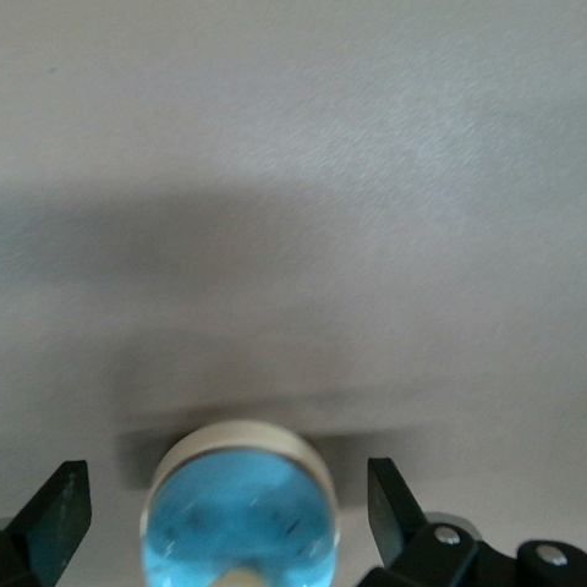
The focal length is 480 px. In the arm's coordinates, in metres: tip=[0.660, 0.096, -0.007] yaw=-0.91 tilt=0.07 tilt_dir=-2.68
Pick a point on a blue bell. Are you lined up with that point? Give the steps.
Blue bell: pixel (239, 513)
Spot straight below the gripper: (228, 467)
Offset right in the picture ~ 0.006 m
Offset up in the picture ~ 0.009 m (measured parallel to the ground, though from here the point appears below the landing spot)
Picture right, in the arm's axes = (cos(yaw), sin(yaw)) = (cos(-0.91), sin(-0.91)) = (0.614, -0.790)
Picture up, in the arm's axes = (-sin(yaw), cos(yaw)) = (0.790, 0.614)
Move = offset right * picture right + offset up * picture up = 0.006 * (0.614, -0.790) + 0.009 * (0.790, 0.614) = (0.011, 0.001) m
New position = tip + move = (0.660, 0.096) + (0.011, 0.001) = (0.671, 0.097) m
Length of the move = sqrt(0.011**2 + 0.001**2) = 0.011 m
Lined up (within 0.02 m)? 0.011 < 0.02, so yes
